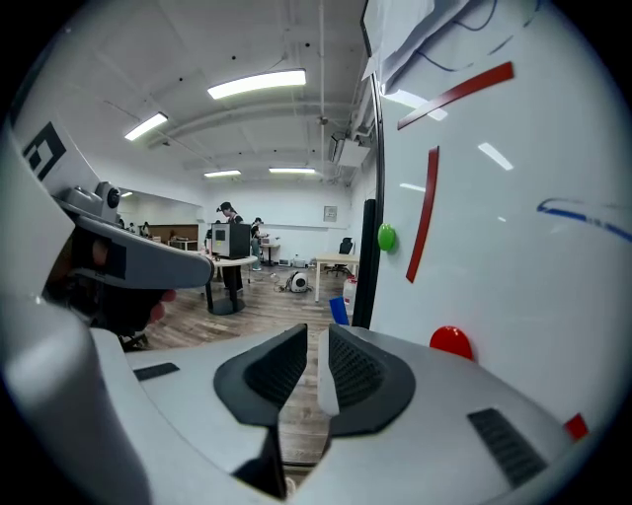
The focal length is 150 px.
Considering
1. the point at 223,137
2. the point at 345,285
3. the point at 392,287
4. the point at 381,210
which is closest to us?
the point at 392,287

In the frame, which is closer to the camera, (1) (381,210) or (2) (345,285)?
(1) (381,210)

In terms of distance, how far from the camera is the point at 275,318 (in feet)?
6.192

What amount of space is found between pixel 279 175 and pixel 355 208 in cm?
260.0

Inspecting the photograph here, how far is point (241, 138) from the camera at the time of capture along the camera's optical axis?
2.724 metres

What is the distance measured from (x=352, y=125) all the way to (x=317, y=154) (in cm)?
149.2

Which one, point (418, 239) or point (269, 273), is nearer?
point (418, 239)

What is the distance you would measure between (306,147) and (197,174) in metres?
4.124

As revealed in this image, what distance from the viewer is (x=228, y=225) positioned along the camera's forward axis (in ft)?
5.557

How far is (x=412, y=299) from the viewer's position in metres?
0.107

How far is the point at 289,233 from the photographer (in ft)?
15.652

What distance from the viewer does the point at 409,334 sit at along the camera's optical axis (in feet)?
0.334

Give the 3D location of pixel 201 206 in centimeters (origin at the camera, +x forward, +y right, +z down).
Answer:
(449.1, -423.2, -164.3)

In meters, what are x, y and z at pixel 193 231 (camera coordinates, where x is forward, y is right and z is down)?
(4.656, -4.754, -0.780)

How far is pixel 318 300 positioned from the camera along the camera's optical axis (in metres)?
2.541

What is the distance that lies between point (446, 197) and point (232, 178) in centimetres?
581.2

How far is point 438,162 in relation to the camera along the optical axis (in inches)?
3.04
